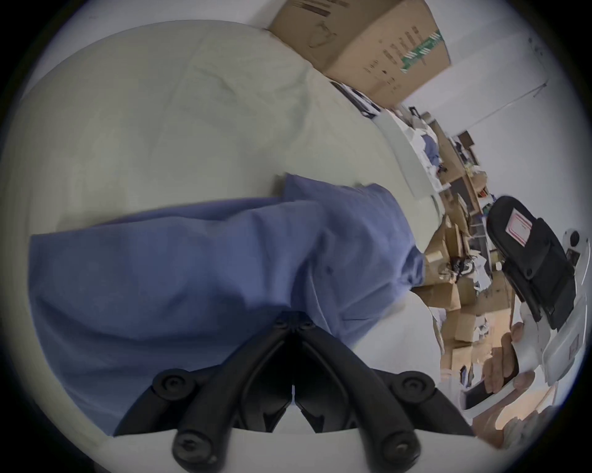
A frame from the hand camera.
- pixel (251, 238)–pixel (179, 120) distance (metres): 0.15
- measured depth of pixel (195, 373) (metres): 0.05
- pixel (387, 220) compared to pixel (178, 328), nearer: pixel (178, 328)
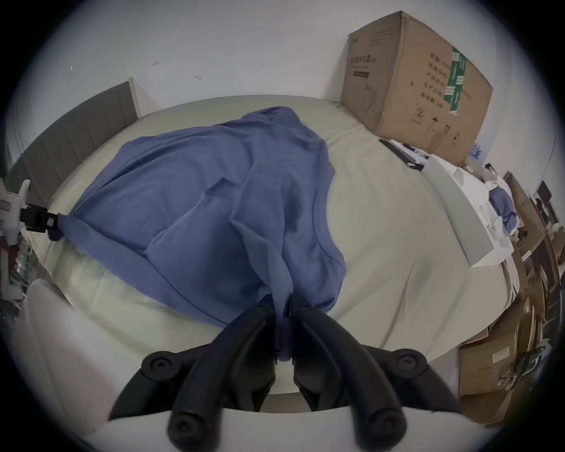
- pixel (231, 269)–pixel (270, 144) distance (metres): 0.24
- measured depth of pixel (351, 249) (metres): 0.18
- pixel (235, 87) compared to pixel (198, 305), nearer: pixel (198, 305)
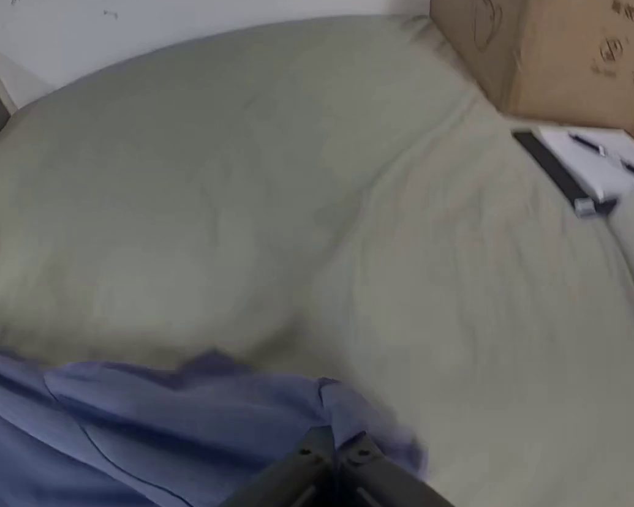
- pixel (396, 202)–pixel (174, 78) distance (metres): 0.60
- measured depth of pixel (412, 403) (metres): 0.22
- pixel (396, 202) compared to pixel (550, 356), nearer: pixel (550, 356)
